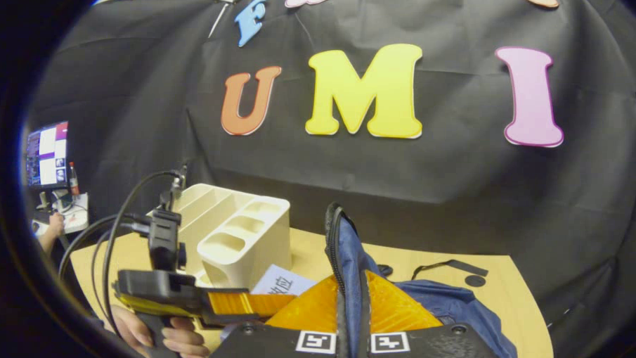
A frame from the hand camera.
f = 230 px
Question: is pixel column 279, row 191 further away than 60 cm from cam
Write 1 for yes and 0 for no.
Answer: 1

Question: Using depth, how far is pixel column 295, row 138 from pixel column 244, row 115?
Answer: 29.9 cm

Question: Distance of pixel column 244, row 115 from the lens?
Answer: 88.7 cm

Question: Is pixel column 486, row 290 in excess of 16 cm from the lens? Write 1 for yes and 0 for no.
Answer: 1

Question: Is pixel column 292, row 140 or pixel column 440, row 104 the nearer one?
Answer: Pixel column 440, row 104

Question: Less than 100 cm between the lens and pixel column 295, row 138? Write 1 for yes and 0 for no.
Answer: 1

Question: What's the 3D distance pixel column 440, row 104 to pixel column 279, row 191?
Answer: 60.7 cm

